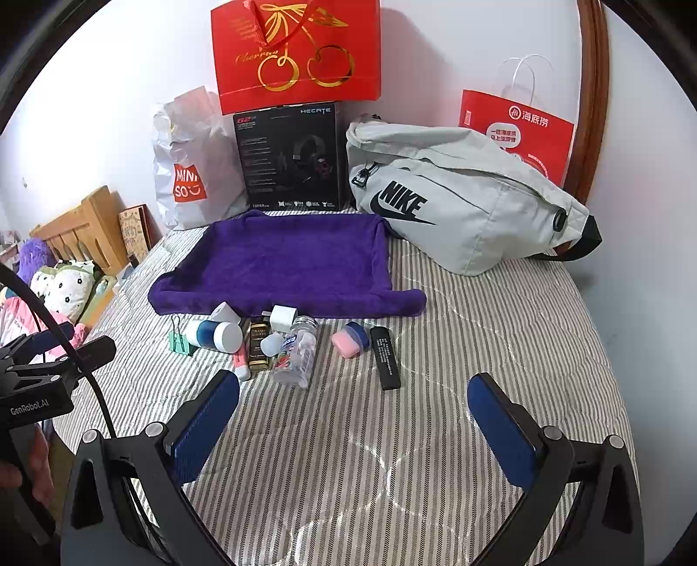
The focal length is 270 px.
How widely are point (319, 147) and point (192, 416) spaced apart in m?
0.498

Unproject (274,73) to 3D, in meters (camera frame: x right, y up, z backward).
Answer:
(-0.142, 0.396, -0.337)

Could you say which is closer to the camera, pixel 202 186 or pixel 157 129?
pixel 157 129

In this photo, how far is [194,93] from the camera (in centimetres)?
34.0

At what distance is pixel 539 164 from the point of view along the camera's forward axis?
0.384m

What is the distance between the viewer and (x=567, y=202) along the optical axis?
27.8cm

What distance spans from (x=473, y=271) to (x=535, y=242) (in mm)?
111

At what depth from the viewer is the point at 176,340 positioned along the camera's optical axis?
300 millimetres

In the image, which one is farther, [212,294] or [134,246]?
[134,246]

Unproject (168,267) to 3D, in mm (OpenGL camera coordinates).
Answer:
(-371, 57, -440)

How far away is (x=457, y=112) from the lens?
43.5 cm

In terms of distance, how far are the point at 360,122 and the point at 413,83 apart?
0.149 meters

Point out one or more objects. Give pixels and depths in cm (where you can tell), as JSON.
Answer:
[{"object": "white cube", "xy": [283, 317], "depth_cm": 31.3}, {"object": "green binder clip", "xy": [179, 342], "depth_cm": 29.9}, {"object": "clear bottle", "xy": [296, 353]}, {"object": "black bar", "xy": [384, 358], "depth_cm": 28.7}, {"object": "pink-and-blue case", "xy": [349, 341], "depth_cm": 29.7}, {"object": "purple towel", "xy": [283, 261], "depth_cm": 42.1}]

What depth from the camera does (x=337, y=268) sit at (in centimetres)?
40.6

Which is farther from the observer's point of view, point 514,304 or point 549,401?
point 514,304

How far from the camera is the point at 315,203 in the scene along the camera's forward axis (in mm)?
543

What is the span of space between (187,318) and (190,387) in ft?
0.401

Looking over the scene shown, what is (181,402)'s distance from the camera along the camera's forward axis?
25.1 cm
